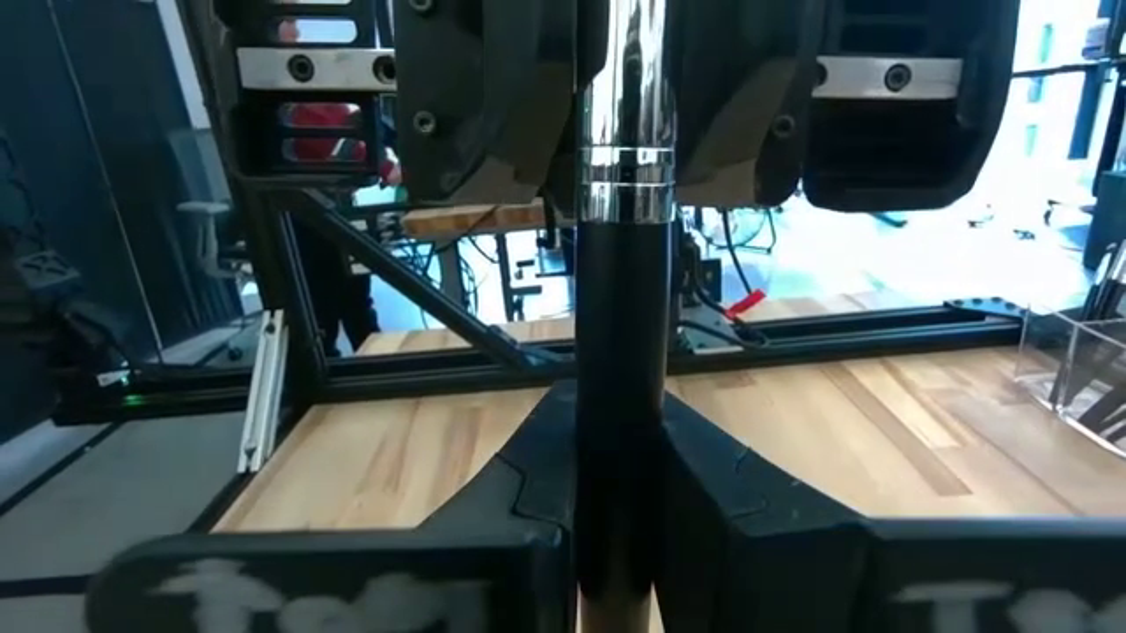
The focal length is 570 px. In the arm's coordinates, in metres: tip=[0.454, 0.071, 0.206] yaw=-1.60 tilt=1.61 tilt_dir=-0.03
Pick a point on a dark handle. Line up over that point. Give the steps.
Dark handle: pixel (620, 405)
Spot straight below the gripper: below the picture
Offset right in the picture ≈ 0.000 m
Offset up in the picture ≈ -0.022 m, ignoring height (the point only appears above the landing spot because of the viewpoint)
Picture right, in the arm's axes = (cos(yaw), sin(yaw)) = (cos(-1.60), sin(-1.60)) = (-0.029, -1.000)
Picture up, in the arm's axes = (-sin(yaw), cos(yaw)) = (1.000, -0.029)
Move = offset right × picture right + offset up × picture up = 0.000 × (-0.029, -1.000) + (-0.022) × (1.000, -0.029) = (-0.022, 0.001) m
Target = tip + move = (0.454, 0.071) + (-0.022, 0.001) = (0.432, 0.072) m
Length of the move = √((-0.022)² + 0.001²) = 0.022 m
Already lined up (within 0.02 m)? 0.022 ≥ 0.02, so no
